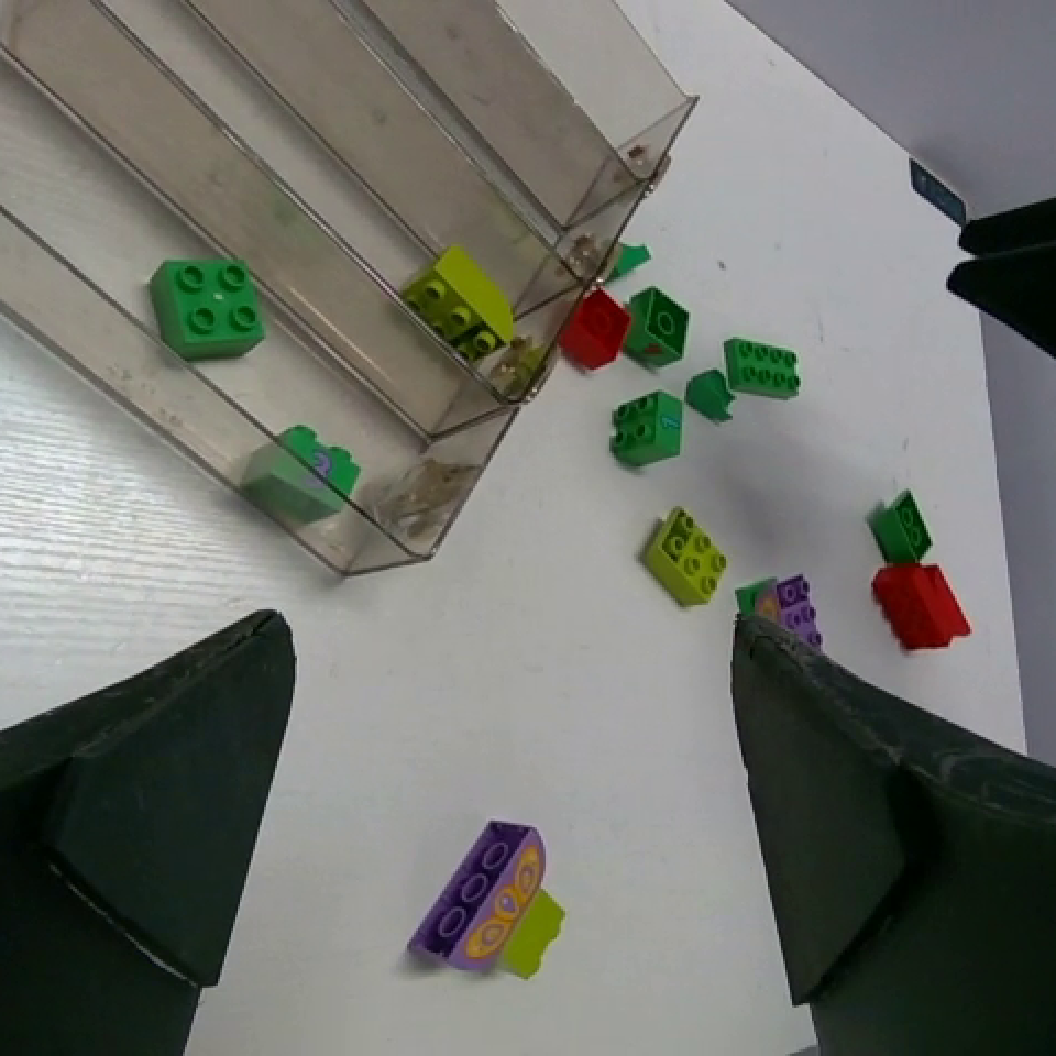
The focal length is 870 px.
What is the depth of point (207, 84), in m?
0.356
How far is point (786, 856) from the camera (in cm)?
11.5
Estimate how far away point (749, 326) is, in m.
0.576
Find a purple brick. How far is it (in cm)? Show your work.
Location: (465, 929)
Edge pixels: (446, 961), (530, 827)
Size in pixels = √((530 - 446)² + (961 - 827)²) = 158 px
Actual size ≈ 6.1 cm
Depth = focal length · actual size / size in pixels = 870 · 6.1 / 158 = 33.6 cm
